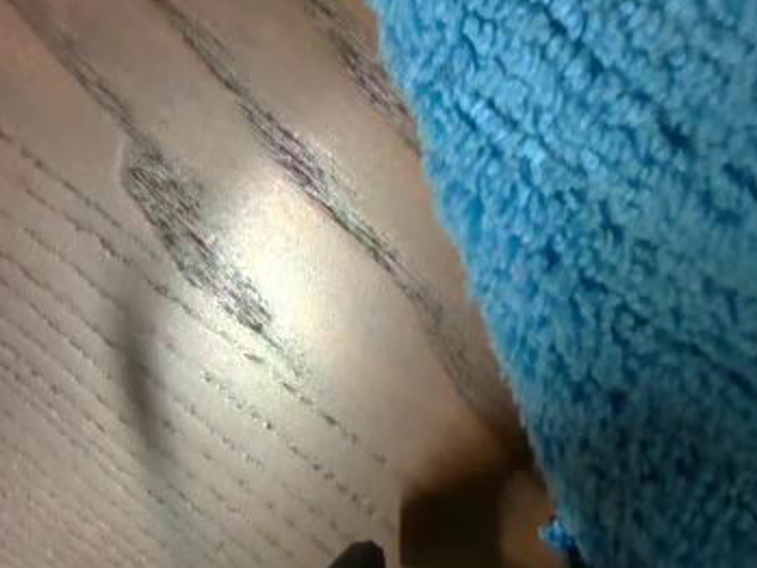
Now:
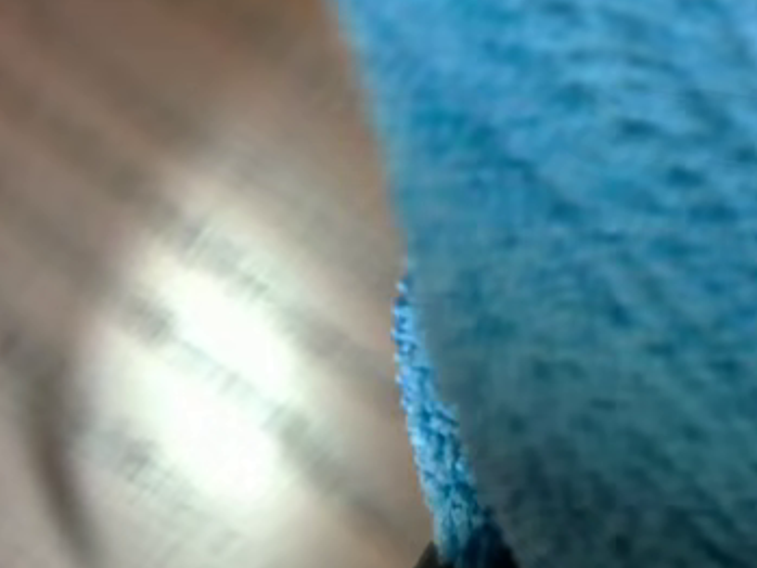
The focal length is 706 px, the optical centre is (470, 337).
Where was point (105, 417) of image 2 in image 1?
[224, 269]
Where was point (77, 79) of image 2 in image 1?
out of view
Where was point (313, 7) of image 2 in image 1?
out of view
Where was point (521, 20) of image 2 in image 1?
out of view
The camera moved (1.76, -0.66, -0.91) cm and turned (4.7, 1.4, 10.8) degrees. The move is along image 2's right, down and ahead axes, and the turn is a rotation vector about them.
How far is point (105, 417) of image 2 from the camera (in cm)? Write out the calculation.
Same point in image 1: (224, 269)
Lens distortion: small
With the camera's turn undone = (224, 269) rotated by (-4.7, -1.4, -10.8) degrees = (202, 376)
Parallax in x = 202 - 105 = 97 px
Pixels from centre = 202 - 470 = -268 px
Depth = (focal length * move right - pixels from centre * move ahead) / parallax = (706 * 1.76 - (-268) * (-0.91)) / 97 = (1242.56 - 243.88) / 97 = 998.68 / 97 = 10.3 cm
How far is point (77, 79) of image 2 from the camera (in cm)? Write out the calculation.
Same point in image 1: out of view, so can't triangulate
Depth ≈ 8.5 cm
